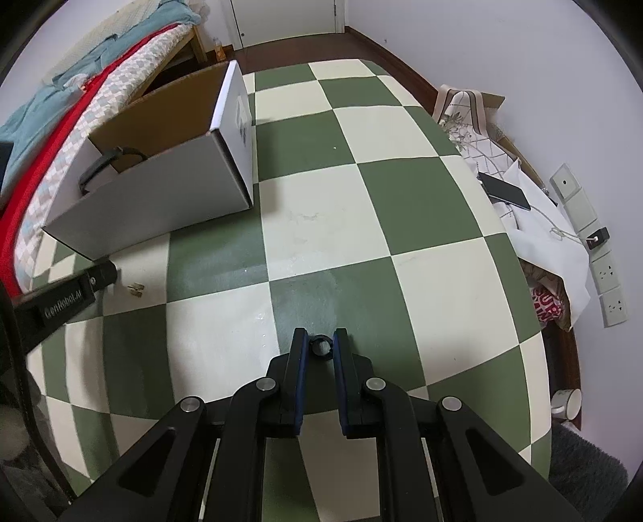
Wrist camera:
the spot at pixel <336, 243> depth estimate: 154 mm
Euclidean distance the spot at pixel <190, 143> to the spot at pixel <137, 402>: 173 mm
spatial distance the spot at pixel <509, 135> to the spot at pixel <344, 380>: 883 mm
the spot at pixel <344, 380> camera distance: 79 mm
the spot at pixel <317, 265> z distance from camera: 150 mm
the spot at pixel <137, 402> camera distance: 121 mm
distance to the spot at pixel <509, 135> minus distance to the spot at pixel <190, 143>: 420 mm
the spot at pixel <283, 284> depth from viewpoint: 147 mm
